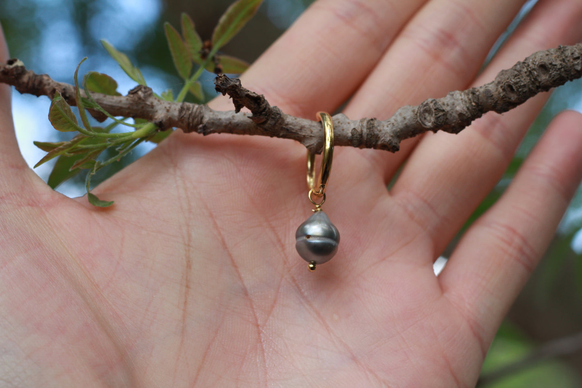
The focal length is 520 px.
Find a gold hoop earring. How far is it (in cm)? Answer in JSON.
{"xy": [318, 223], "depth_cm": 9.6}
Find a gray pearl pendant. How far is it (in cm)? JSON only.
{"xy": [316, 239], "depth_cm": 9.3}
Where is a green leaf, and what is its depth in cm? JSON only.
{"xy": [79, 99], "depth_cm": 8.8}
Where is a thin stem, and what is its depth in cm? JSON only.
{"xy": [194, 77], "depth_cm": 10.8}
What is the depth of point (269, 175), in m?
0.106
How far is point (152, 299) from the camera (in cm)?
9.1
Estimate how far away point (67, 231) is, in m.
0.090
